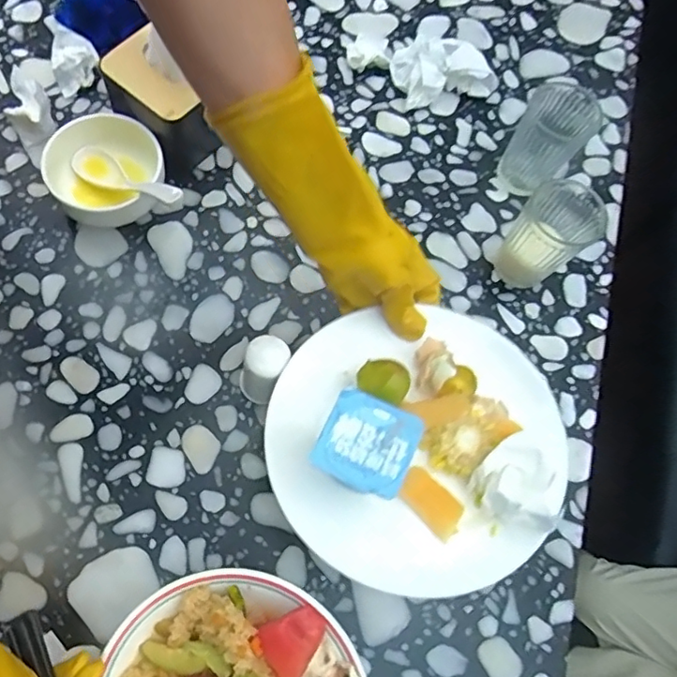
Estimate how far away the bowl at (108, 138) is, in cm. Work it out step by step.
Opposite edges: (40, 169), (164, 169)
Real size: about 12.8 cm
Size in pixels = 164 - 40 = 124 px
Focal length: about 570 px
Distance from the camera = focal length * real size / size in pixels = 570 * 12.8 / 124 = 58.8 cm
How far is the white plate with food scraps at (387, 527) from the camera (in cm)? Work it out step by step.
Opposite edges: (265, 452), (569, 452)
Real size: about 22.8 cm
Size in pixels = 569 - 265 = 304 px
Distance from the camera = focal length * real size / size in pixels = 570 * 22.8 / 304 = 42.8 cm
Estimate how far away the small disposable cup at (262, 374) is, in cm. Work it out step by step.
Opposite edges: (279, 338), (248, 400)
Real size: about 6.1 cm
Size in pixels = sqrt((279 - 248)^2 + (400 - 338)^2) = 69 px
Distance from the camera = focal length * real size / size in pixels = 570 * 6.1 / 69 = 50.4 cm
